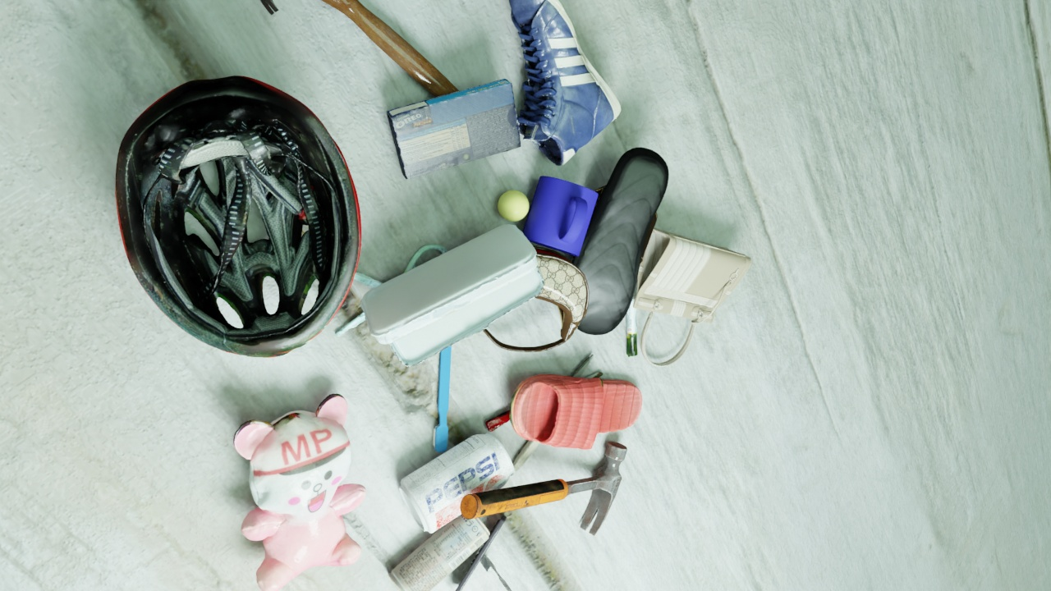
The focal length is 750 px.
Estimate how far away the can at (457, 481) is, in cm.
97.7
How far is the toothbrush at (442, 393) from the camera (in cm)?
98.1
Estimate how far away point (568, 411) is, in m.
1.028
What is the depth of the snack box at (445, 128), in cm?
88.9
